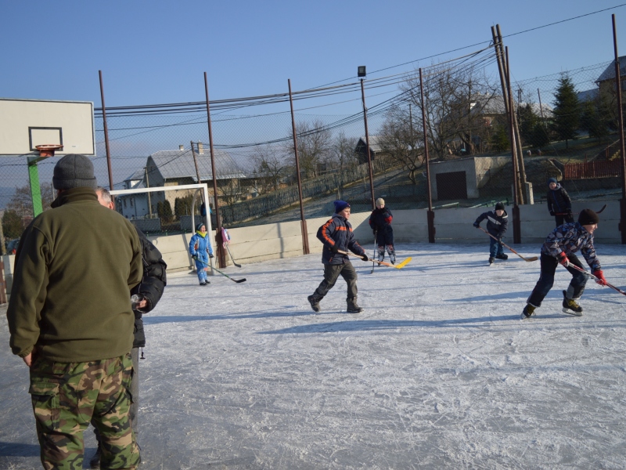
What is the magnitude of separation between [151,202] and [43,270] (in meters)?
18.3

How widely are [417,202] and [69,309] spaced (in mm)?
26849

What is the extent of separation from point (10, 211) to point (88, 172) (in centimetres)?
1049

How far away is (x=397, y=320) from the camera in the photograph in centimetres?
679

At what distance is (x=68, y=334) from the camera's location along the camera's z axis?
7.54ft

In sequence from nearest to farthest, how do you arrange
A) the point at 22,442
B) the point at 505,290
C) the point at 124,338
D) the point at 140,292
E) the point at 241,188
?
the point at 124,338 < the point at 140,292 < the point at 22,442 < the point at 505,290 < the point at 241,188

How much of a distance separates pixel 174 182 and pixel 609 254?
89.0 feet

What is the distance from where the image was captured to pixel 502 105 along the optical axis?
34188 mm

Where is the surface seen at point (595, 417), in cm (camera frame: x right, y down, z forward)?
(191, 123, 369)

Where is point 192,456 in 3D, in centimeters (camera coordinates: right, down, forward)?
(-77, 142, 351)

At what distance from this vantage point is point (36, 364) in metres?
2.33

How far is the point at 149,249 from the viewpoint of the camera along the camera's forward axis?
10.8ft

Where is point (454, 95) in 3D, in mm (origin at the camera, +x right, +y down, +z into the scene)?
(7938, -7807, 30797)

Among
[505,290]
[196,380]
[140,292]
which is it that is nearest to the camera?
[140,292]

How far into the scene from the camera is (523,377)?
4.50 m

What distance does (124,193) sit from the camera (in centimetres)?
1162

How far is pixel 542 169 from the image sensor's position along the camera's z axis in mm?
26812

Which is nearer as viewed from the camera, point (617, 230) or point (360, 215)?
point (617, 230)

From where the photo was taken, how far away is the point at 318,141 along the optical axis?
35812mm

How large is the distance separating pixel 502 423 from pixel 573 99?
1137 inches

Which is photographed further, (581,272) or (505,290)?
(505,290)

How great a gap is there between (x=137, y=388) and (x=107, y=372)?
1242mm

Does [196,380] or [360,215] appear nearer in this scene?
[196,380]
